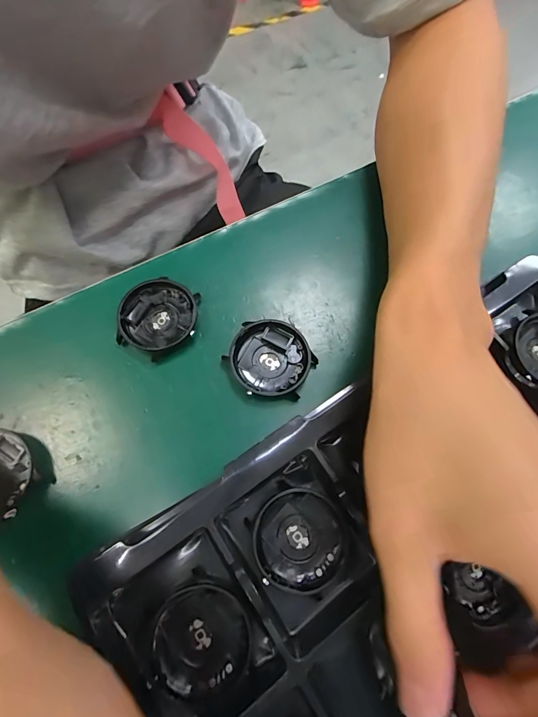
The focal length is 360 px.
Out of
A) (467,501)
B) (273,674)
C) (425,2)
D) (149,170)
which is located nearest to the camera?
(467,501)

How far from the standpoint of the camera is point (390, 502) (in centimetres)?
13.2

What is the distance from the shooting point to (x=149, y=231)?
1.403 feet

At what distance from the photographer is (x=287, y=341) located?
0.697ft

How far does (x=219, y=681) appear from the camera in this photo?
156 millimetres

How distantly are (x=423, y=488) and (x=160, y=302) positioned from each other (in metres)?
0.172

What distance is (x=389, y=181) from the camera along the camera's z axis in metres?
0.219

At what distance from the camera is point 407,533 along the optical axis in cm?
12.5

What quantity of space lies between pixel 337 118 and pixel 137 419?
5.492 ft

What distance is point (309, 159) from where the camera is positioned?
5.613 feet

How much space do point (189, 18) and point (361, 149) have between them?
1.563 metres

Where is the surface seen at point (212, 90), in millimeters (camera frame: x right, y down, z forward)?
(-73, -342, 462)

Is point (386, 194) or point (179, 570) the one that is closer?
point (179, 570)

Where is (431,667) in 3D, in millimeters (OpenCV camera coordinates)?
(53, 101, 119)

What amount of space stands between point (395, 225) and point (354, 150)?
168.3 cm

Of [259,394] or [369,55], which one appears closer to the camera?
[259,394]

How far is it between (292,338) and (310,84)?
187.9cm

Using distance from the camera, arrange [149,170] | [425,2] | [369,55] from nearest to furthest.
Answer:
[425,2]
[149,170]
[369,55]

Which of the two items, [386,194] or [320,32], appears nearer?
[386,194]

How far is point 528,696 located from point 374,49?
78.11 inches

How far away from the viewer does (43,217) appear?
38.0 centimetres

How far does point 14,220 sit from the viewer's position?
0.392m

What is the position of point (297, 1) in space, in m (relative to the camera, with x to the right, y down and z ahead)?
(0.123, -1.553, 1.577)
